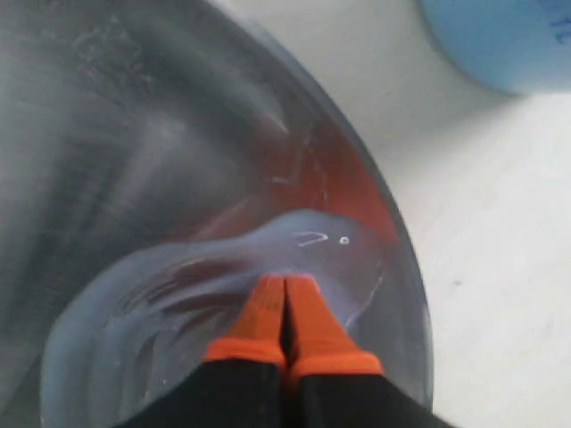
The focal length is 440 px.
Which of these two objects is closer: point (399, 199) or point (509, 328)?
point (399, 199)

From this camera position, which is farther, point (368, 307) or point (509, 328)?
point (509, 328)

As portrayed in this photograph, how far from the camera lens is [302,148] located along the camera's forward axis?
0.374 feet

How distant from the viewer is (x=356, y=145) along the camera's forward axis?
4.72 inches

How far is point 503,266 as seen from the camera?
0.494 feet

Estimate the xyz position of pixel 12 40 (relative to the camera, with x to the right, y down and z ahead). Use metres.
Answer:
(-0.053, -0.030, 0.087)

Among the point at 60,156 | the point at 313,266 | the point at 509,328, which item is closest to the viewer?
the point at 60,156

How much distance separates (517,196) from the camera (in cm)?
14.6

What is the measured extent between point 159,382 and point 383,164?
8.4 centimetres

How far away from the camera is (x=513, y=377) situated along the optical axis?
165 millimetres

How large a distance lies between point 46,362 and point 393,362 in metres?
0.097

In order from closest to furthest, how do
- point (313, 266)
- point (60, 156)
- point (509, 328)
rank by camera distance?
point (60, 156), point (313, 266), point (509, 328)

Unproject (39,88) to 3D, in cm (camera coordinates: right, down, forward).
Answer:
(-5.1, -2.2, 9.2)

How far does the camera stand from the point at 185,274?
11.1 cm

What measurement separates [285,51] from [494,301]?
0.367 feet

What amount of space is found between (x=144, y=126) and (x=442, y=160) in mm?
86

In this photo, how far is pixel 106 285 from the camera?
10.6cm

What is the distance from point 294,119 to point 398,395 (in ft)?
0.222

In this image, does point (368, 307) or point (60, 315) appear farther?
point (368, 307)

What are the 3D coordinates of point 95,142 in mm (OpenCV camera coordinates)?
(-42, -12, 98)

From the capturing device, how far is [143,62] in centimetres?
9.6

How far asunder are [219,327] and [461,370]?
0.091 meters

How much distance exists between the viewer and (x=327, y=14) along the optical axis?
11.1cm
